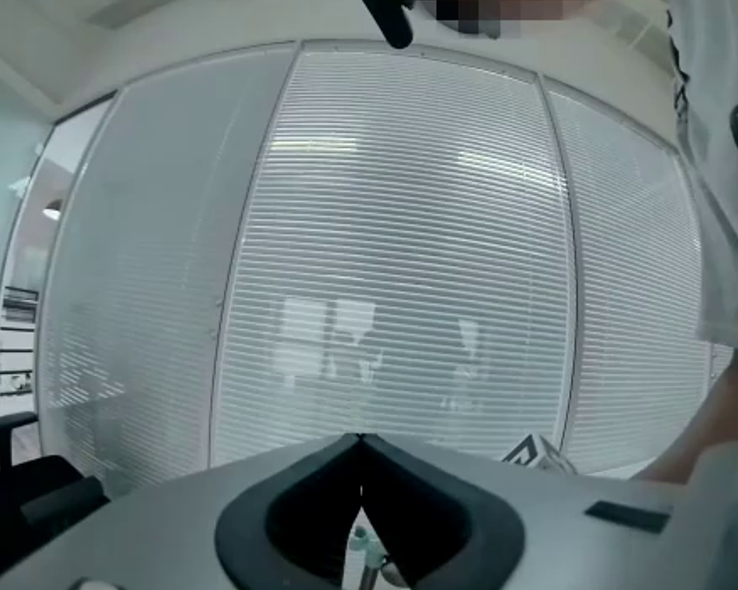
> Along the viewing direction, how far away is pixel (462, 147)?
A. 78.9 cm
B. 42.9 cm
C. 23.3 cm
A
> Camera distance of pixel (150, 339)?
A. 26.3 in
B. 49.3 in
A
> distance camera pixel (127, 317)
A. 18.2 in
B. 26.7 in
B
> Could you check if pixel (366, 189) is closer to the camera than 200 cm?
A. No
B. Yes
B
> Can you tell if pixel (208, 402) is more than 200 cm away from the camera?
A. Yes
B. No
B
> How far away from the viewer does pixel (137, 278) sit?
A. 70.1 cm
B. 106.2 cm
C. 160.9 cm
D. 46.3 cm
A
